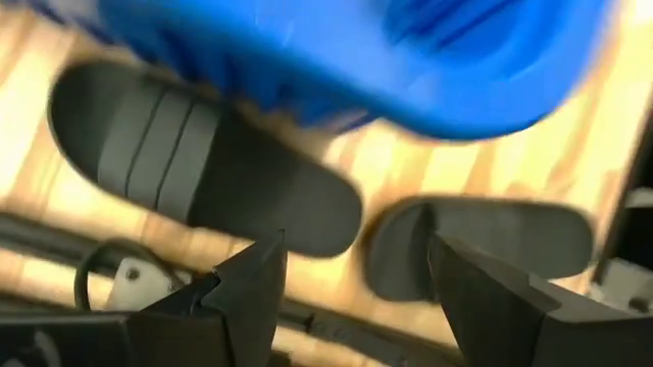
Q1. Along the approach direction, how far is the dark green slide @ column 157, row 143 past the fingertips, in cm?
A1. 11.6 cm

Q2. Sideways adjustment for the dark green slide @ column 157, row 143, in cm?
A2. 12.3 cm to the left

Q3. Looking through the gripper camera, what's the vertical distance between the gripper's aim line and the dark green slide @ column 157, row 143, in cm?
A3. 0.9 cm up

